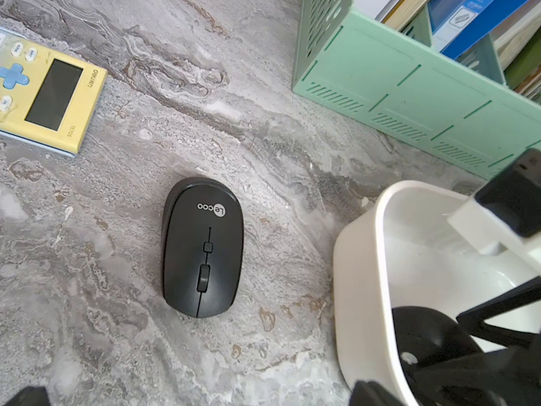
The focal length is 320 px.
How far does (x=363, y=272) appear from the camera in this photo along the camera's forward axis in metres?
0.234

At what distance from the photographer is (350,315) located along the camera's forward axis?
23.9 cm

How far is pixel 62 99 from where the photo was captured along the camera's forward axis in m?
0.211

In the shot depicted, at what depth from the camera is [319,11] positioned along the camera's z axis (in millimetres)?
350

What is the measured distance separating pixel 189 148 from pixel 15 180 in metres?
0.131

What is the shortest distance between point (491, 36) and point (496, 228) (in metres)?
0.251

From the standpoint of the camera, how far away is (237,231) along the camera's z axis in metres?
0.225

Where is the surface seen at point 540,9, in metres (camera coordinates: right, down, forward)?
(0.218, -0.151, 0.333)

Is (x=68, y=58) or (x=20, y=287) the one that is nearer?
(x=20, y=287)

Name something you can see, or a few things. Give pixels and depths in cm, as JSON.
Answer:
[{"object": "Lecoo mouse", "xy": [201, 247], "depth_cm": 20.7}]

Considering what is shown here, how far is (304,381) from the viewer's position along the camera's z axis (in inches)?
9.33

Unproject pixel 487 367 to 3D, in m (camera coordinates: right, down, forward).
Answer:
(0.107, 0.079, 0.191)

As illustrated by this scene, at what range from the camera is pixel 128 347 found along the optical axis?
0.187m

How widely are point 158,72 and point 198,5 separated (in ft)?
0.342

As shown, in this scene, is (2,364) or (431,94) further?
(431,94)

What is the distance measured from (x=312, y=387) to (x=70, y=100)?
263 mm

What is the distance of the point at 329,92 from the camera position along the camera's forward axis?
0.345 m

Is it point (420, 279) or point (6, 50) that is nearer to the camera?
point (6, 50)
